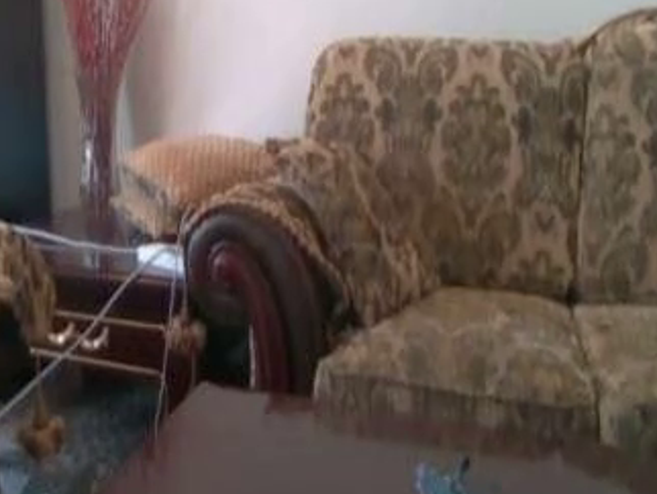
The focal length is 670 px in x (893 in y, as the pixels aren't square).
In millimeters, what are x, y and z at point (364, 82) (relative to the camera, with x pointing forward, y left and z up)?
(1991, -95, 361)

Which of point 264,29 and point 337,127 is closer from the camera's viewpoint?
point 337,127

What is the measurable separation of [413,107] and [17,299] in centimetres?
120.6

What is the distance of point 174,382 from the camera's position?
159.6 cm

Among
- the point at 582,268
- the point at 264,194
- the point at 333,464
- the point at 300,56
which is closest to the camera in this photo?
the point at 333,464

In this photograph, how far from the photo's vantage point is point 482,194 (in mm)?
1907

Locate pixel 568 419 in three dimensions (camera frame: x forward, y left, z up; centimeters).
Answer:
(131.1, -43.4, -24.0)

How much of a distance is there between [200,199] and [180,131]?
65.8 centimetres

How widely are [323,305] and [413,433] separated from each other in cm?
58.3

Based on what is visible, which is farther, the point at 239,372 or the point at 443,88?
the point at 443,88

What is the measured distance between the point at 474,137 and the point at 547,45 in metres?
0.277

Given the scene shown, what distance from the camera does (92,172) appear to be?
91.60 inches

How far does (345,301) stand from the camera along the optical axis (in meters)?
1.525

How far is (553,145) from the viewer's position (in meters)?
1.898

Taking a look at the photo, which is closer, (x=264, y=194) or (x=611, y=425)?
(x=611, y=425)

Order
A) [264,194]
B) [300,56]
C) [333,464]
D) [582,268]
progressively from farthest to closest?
1. [300,56]
2. [582,268]
3. [264,194]
4. [333,464]

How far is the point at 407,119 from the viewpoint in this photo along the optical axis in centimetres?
195.8

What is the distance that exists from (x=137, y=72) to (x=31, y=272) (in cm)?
138.1

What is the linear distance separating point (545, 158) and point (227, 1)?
1.156 meters

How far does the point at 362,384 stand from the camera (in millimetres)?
1397

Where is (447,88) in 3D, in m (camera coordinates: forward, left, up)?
(1.948, -0.323, 0.333)

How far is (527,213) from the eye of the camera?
188.9 cm

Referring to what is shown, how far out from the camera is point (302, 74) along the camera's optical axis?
91.95 inches
